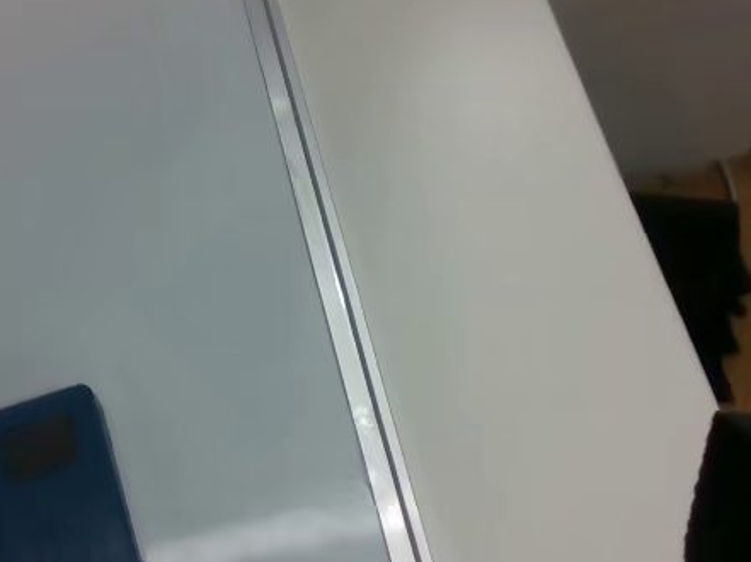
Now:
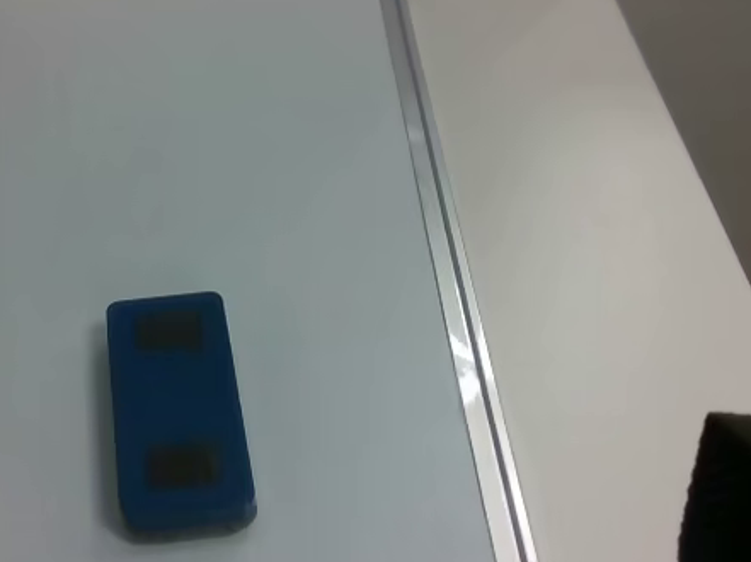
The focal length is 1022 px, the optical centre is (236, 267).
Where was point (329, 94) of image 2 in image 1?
[176, 57]
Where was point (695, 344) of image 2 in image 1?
[599, 338]
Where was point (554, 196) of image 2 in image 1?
[439, 163]
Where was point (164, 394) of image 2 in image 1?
[44, 532]
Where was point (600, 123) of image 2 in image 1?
[481, 52]
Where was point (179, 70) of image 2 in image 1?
out of view
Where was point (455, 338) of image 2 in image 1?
[350, 373]
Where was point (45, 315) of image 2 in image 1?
out of view
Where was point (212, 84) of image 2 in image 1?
[37, 62]
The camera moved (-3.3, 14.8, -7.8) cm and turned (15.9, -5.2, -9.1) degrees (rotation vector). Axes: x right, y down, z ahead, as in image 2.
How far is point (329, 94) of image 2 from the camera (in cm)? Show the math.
Same point in image 1: (176, 57)
Lens distortion: small
Corrected for the turn = (176, 57) rotated by (-15.9, 5.2, 9.1) degrees = (280, 343)
Shift in y = 343 - 94 = 249 px
Pixels from centre = 343 - 267 = 76 px
Depth = (focal length * move down - pixels from centre * move ahead) / shift = (1022 * 14.8 - 76 * (-7.8)) / 249 = (15125.6 - (-592.8)) / 249 = 15718.4 / 249 = 63.1 cm
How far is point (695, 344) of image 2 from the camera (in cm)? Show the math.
Same point in image 1: (599, 338)
Lens distortion: small
Corrected for the turn = (599, 338) rotated by (-15.9, 5.2, 9.1) degrees = (696, 717)
Shift in y = 717 - 344 = 373 px
Pixels from centre = 717 - 267 = 450 px
Depth = (focal length * move down - pixels from centre * move ahead) / shift = (1022 * 14.8 - 450 * (-7.8)) / 373 = (15125.6 - (-3510)) / 373 = 18635.6 / 373 = 50.0 cm
